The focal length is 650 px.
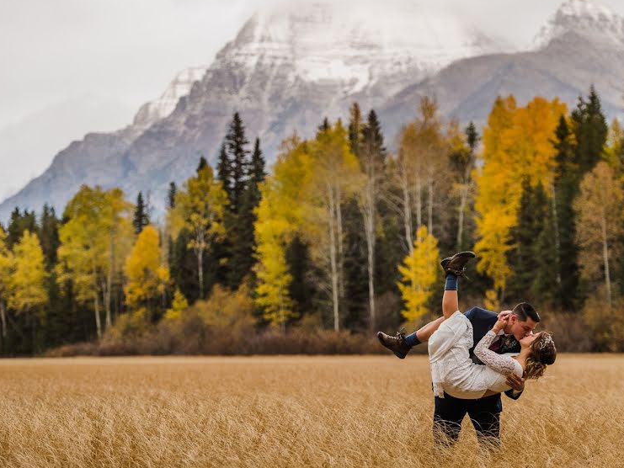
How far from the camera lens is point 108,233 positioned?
5157cm

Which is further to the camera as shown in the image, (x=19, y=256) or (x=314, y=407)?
(x=19, y=256)

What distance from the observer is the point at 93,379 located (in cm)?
1865

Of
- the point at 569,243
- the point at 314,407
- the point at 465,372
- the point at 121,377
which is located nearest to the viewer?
the point at 465,372

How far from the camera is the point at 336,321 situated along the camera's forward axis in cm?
3603

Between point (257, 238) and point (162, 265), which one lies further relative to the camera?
point (162, 265)

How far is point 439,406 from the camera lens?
6568mm

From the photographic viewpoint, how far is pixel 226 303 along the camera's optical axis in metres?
41.9

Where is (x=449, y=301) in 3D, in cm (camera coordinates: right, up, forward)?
(128, -63, 607)

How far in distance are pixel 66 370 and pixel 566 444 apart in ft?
69.2

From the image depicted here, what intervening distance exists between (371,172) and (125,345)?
2004cm

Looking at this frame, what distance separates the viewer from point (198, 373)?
2021 centimetres

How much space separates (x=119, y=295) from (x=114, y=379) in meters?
46.8

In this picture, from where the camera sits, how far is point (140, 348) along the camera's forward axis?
42953 mm

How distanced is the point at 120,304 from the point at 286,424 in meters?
59.6

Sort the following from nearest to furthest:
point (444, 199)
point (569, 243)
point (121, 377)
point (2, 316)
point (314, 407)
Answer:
point (314, 407)
point (121, 377)
point (569, 243)
point (444, 199)
point (2, 316)

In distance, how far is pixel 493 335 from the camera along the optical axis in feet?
20.0

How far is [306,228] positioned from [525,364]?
32893 mm

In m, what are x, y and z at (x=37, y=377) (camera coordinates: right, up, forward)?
(-8.25, -4.32, 20.04)

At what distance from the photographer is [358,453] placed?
6225 millimetres

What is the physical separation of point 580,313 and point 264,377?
66.9 feet

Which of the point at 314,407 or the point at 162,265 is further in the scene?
the point at 162,265

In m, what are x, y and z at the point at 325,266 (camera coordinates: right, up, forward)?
(0.79, -1.90, 38.33)
